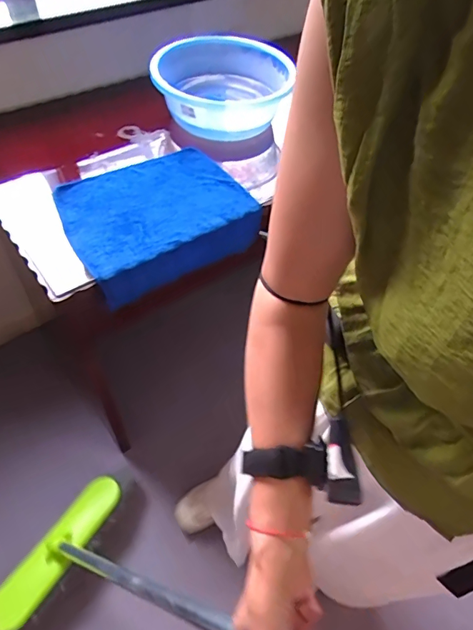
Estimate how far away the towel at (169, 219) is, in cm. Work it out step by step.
Edges: (76, 255), (236, 181)
Real size: about 36.0 cm
Size in pixels = sqrt((236 - 76)^2 + (255 - 181)^2) = 176 px
Focal length: about 450 px
Distance = focal length * real size / size in pixels = 450 * 36.0 / 176 = 92.0 cm
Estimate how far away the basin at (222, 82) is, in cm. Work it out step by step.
Edges: (149, 74), (296, 74)
Real size: about 35.0 cm
Size in pixels = 296 - 149 = 147 px
Distance = focal length * real size / size in pixels = 450 * 35.0 / 147 = 107.1 cm
